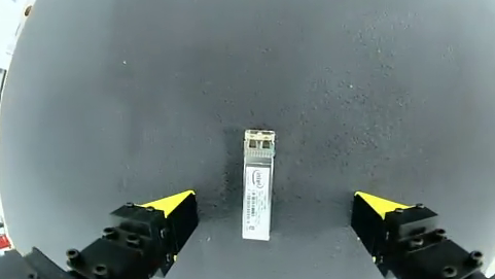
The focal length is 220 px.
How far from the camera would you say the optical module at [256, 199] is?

97 mm

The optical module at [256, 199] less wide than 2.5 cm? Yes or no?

Yes

